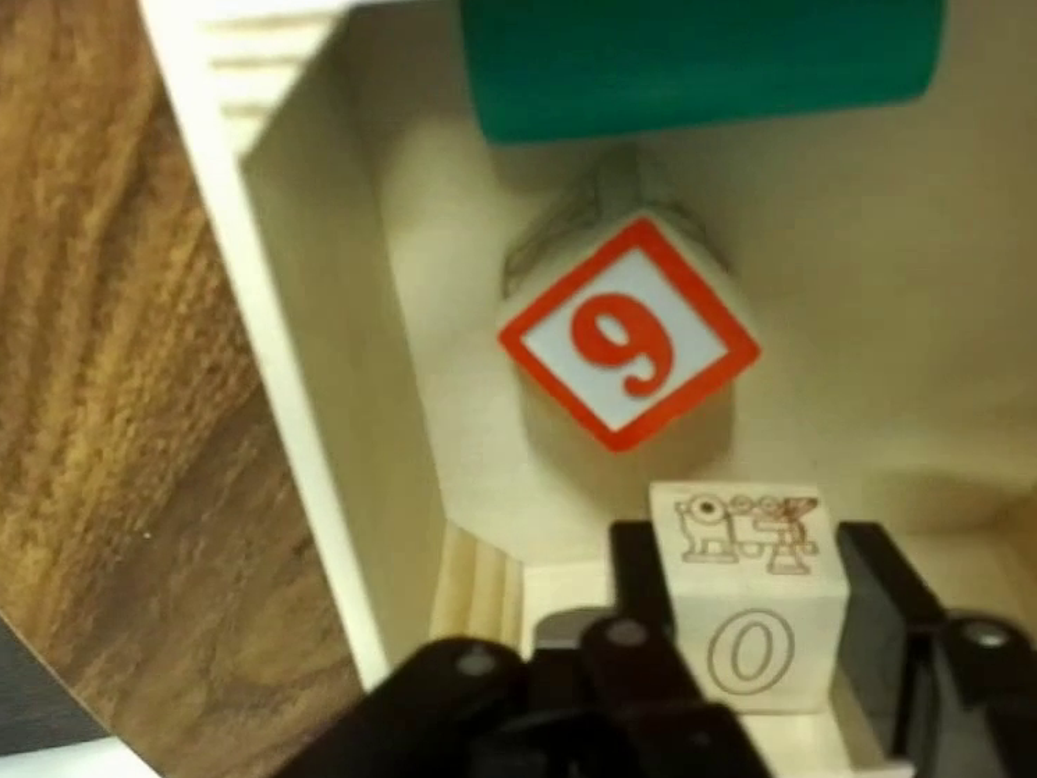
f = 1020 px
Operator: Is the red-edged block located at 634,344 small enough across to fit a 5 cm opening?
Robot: Yes.
